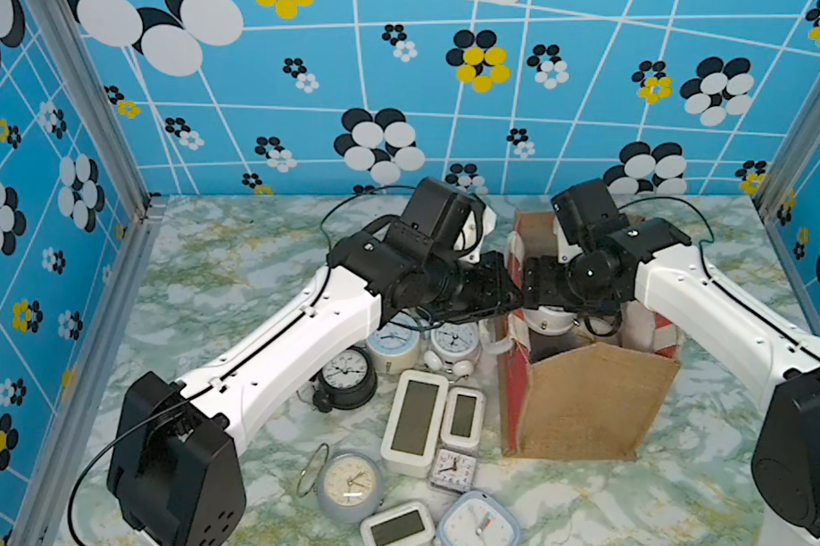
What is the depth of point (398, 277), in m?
0.592
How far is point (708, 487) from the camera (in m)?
0.890
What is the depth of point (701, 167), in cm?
121.5
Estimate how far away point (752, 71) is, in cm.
105.4
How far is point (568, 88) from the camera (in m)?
1.085
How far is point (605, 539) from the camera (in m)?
0.849
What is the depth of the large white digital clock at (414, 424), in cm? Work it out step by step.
Endpoints: (405, 478), (424, 369)
Physical size ≈ 15.1 cm
Size in the image = √((424 − 405)² + (478 − 369)²) = 111 px
Focal length ≈ 660 px
Distance = focal length × physical size / size in the image = 660 × 15.1 / 111 = 89.8 cm
